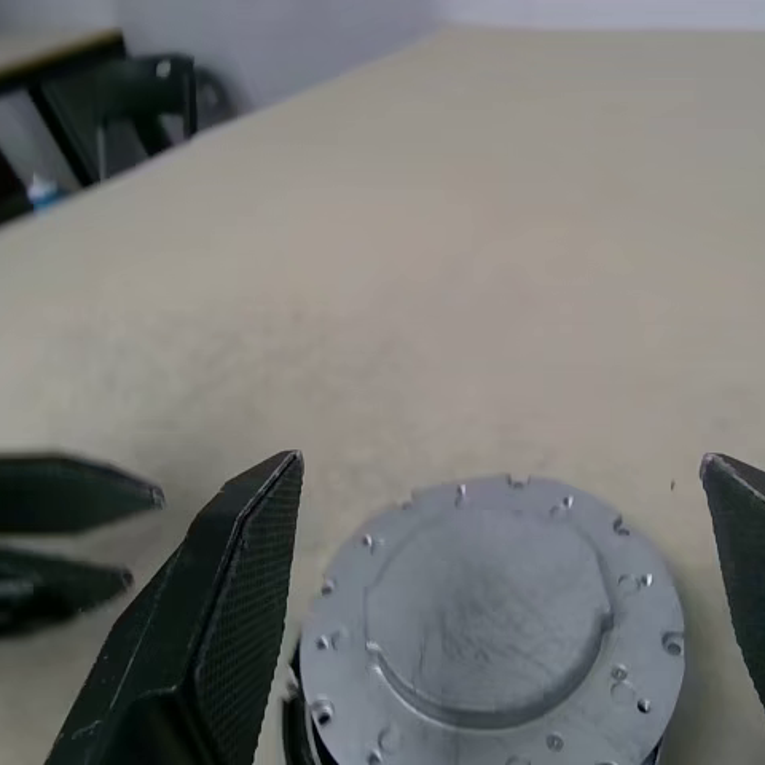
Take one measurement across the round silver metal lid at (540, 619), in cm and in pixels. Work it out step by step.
Real span: about 7.5 cm
Endpoints: (305, 619), (684, 619)
Apparent span = 684 - 305 = 379 px
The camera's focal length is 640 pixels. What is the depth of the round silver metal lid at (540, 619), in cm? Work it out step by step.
Distance = focal length * real span / apparent span = 640 * 7.5 / 379 = 12.7 cm
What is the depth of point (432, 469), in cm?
21.1
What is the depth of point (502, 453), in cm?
20.9
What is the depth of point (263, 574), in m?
0.080
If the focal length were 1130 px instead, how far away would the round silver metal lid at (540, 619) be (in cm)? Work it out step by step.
Distance = focal length * real span / apparent span = 1130 * 7.5 / 379 = 22.4 cm
